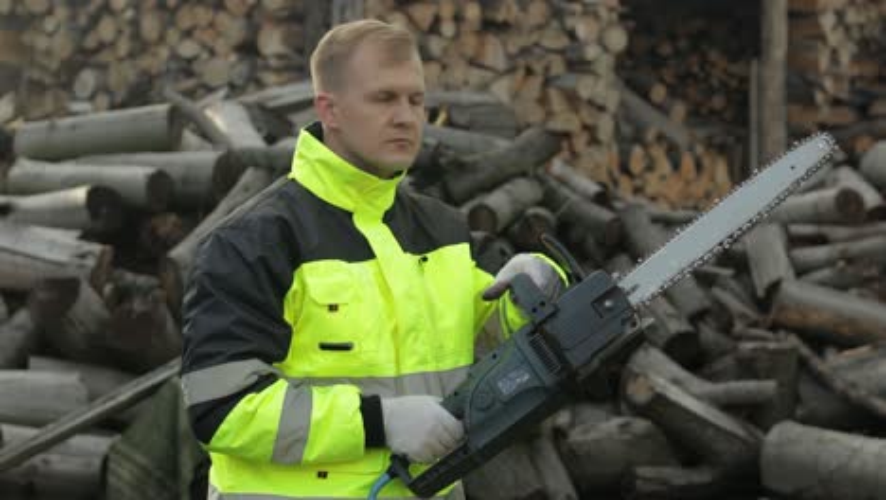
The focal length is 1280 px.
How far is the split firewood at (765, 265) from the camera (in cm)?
648.8
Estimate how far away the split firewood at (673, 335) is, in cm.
544.1
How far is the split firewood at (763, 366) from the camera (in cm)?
489.5
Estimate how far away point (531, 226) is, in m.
5.957
